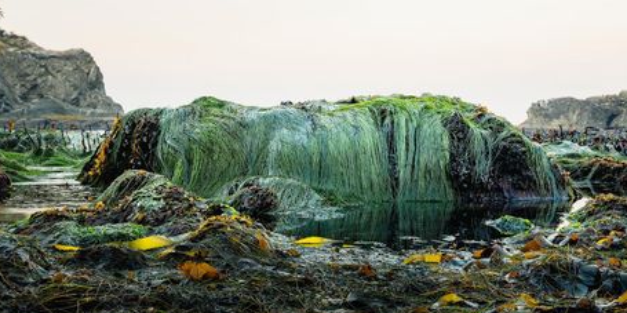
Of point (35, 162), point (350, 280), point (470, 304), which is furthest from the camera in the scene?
point (35, 162)

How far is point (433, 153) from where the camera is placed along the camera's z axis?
827cm

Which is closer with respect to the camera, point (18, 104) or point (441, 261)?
point (441, 261)

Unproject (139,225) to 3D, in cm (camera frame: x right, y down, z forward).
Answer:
(-120, 47, 456)

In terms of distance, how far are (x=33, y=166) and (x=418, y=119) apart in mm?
8242

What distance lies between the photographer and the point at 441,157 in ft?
27.1

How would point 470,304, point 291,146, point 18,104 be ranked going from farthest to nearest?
point 18,104
point 291,146
point 470,304

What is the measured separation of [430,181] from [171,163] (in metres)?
3.20

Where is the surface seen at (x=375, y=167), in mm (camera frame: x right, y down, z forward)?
(766, 135, 8123)

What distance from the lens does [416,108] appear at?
888 centimetres

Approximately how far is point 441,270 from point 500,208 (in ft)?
13.1

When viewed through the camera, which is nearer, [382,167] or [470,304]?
[470,304]

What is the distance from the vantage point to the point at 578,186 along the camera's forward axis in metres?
11.0

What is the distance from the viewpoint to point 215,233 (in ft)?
12.2

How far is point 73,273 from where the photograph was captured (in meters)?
3.00

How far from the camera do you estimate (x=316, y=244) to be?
4525 millimetres

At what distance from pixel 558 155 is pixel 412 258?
40.3ft

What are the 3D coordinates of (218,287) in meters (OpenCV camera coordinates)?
(-0.41, 0.56, 2.86)

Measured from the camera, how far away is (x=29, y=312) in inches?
93.9

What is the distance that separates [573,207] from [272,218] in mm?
3512

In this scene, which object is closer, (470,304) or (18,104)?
(470,304)

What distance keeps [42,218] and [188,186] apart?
10.2 ft

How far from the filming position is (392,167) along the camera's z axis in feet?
27.0
